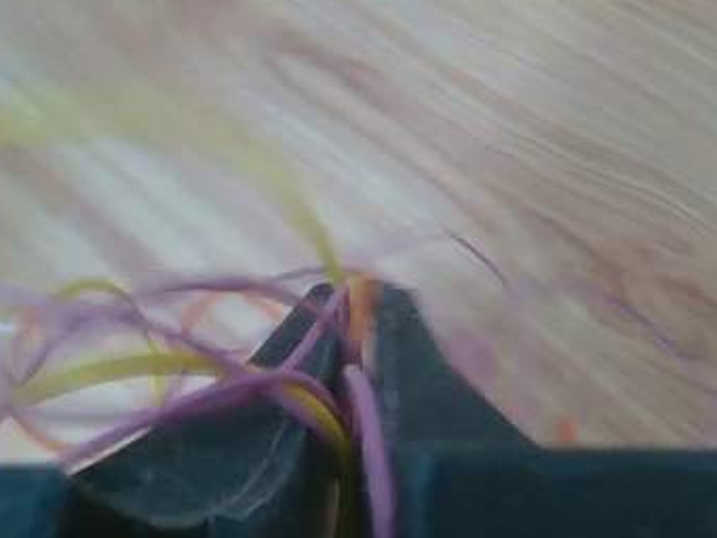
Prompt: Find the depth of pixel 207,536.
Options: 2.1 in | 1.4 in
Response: 2.1 in

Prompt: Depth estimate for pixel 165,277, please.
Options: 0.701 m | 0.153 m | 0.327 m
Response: 0.327 m

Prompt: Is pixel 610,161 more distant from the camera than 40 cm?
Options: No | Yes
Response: No

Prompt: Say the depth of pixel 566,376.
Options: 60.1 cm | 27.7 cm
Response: 27.7 cm

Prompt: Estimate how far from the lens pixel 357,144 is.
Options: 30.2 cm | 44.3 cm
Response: 30.2 cm

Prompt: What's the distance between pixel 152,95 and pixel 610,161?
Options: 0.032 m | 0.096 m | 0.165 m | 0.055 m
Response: 0.165 m

